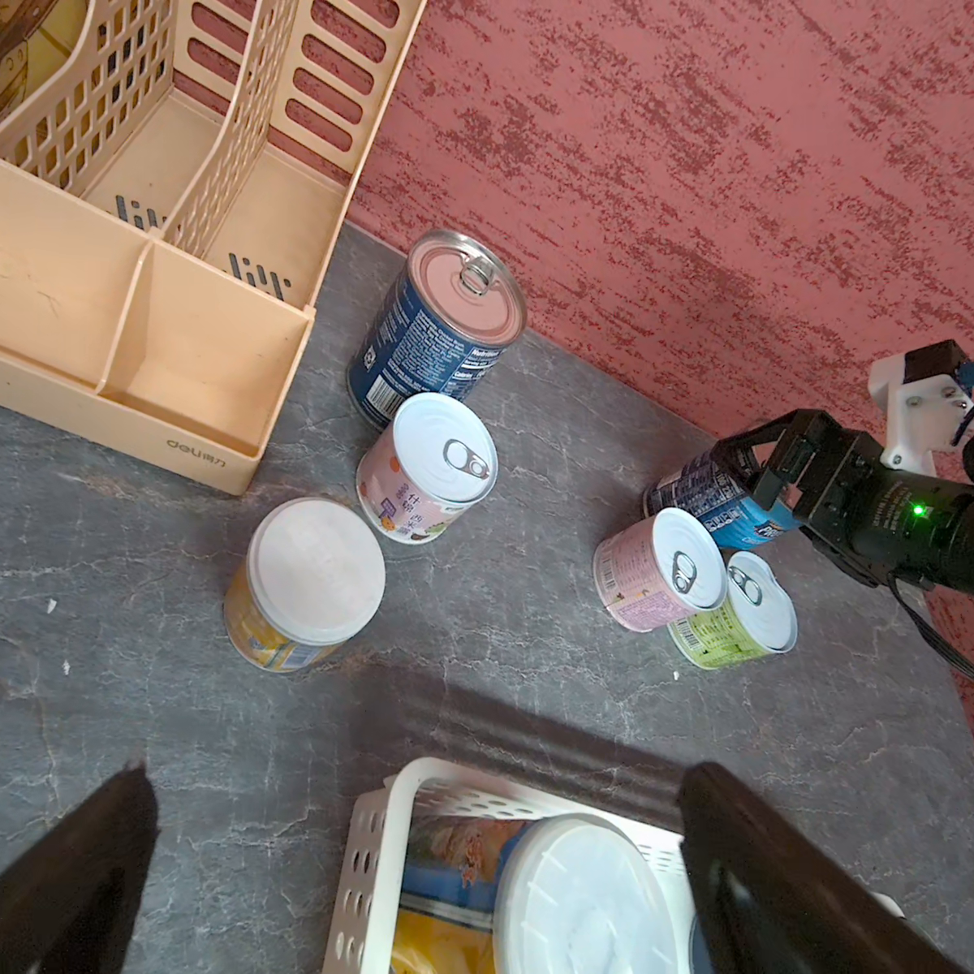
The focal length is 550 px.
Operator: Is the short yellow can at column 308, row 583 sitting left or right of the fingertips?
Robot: The short yellow can at column 308, row 583? left.
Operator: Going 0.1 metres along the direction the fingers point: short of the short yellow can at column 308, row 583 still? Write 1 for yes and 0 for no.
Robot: 1
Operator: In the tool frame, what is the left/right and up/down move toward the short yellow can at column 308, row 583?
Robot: It's 0.049 metres left and 0.063 metres down in the gripper's frame.
